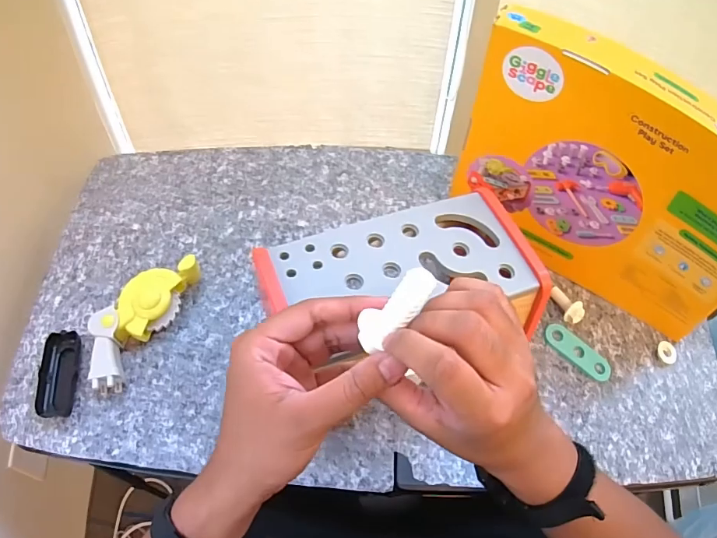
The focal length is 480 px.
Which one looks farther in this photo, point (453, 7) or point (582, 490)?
point (453, 7)

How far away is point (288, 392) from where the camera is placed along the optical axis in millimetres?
254

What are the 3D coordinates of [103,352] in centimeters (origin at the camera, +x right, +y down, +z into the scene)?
(-28.2, 8.5, 47.0)

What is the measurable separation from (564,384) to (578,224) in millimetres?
192

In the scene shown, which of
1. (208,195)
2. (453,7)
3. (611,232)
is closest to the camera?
(611,232)

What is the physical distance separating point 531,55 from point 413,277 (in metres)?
0.32

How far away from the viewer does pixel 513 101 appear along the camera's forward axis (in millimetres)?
476

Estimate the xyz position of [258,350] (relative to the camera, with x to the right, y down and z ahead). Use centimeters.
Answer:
(-5.6, 4.5, 25.9)

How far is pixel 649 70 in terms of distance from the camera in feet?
1.27

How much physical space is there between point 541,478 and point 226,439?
0.658 feet

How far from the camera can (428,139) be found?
116.1 centimetres

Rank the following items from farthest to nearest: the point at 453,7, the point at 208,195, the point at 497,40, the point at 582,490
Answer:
the point at 453,7 → the point at 208,195 → the point at 497,40 → the point at 582,490

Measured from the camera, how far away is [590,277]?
1.942 ft

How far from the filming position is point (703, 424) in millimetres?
491

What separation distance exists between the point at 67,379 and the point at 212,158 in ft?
1.27

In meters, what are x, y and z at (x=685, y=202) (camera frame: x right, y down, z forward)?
(0.355, -0.088, 0.430)

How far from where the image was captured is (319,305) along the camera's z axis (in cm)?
26.9

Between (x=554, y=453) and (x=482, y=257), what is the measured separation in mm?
196

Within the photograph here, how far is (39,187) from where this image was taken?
83.0 cm

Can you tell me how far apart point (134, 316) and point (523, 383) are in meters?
0.43

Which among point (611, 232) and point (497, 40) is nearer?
point (497, 40)

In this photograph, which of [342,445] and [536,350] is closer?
[342,445]

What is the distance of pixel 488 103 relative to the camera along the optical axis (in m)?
0.49
